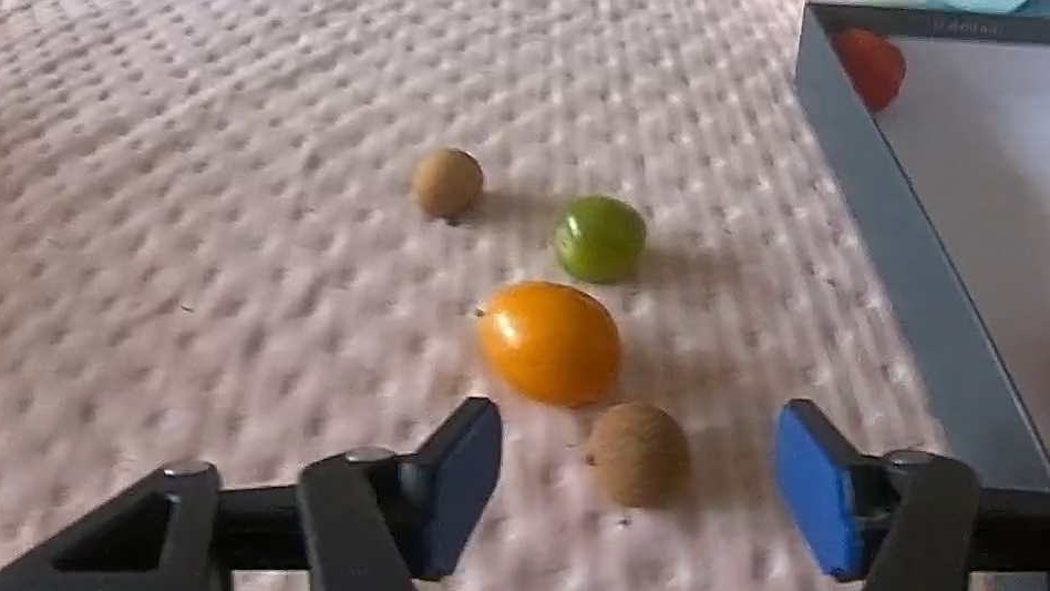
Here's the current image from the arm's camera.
### To set a cup down as far from the box at pixel <909, 217> as possible, which side of the image should it go on, left or right?
left

### Seen through the front of a slide of this image, which side holds the box at pixel <909, 217>, right or left?
right

